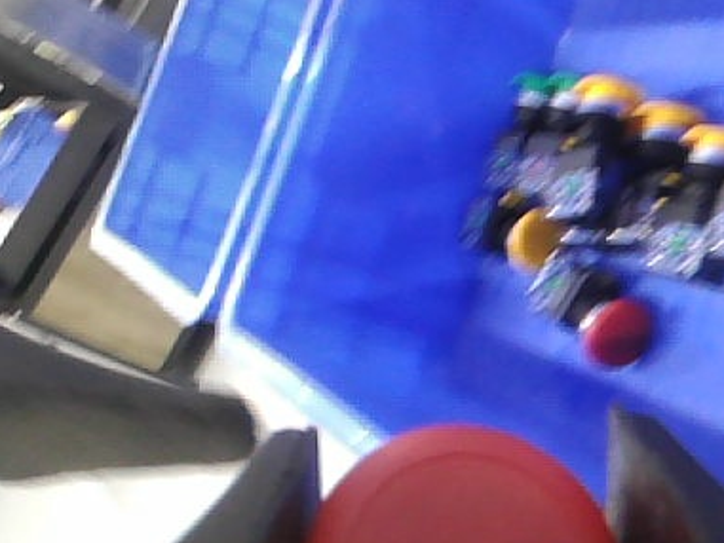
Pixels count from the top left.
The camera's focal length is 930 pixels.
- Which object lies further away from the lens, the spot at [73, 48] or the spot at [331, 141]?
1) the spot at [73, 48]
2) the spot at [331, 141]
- 1
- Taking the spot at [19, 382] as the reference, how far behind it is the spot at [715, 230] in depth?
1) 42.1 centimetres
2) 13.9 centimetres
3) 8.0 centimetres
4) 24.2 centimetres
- 4
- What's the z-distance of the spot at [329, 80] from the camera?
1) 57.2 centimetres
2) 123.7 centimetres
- 1
